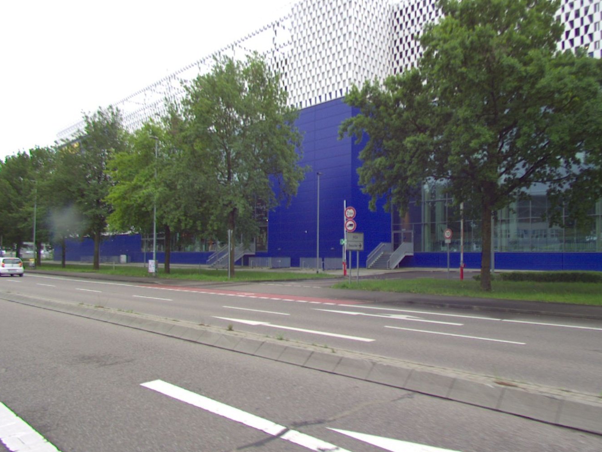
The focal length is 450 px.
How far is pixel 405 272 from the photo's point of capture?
40.4 metres

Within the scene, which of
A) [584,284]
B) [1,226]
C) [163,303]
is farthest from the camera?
[1,226]

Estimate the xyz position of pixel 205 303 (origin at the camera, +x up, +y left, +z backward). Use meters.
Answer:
(-2.56, 3.20, -15.41)

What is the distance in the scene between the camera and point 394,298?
17.1 m

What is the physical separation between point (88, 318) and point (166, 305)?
152 inches

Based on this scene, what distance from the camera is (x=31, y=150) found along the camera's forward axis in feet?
218

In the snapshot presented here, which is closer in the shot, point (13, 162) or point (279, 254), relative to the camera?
point (279, 254)

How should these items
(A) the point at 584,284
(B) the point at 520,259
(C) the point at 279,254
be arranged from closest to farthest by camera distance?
(A) the point at 584,284 → (B) the point at 520,259 → (C) the point at 279,254

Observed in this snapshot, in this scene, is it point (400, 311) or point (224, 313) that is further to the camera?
point (400, 311)

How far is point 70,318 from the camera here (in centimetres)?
1069

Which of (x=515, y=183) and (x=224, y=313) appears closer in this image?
(x=224, y=313)

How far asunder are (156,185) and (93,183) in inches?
747

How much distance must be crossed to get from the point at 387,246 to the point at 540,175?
27.9 metres

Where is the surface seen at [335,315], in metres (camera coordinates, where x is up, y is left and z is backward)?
(-2.34, -0.93, -12.03)

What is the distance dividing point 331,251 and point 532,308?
32.5 metres

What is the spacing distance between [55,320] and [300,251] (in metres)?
38.5

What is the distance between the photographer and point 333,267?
4274 centimetres

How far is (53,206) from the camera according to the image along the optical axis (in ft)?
163

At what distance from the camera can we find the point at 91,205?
48145mm

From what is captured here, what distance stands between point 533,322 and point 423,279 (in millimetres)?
15894

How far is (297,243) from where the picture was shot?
161 feet

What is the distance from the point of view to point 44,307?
12.8 meters

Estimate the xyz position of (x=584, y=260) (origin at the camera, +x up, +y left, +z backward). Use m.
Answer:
(-2.70, -23.12, -35.29)
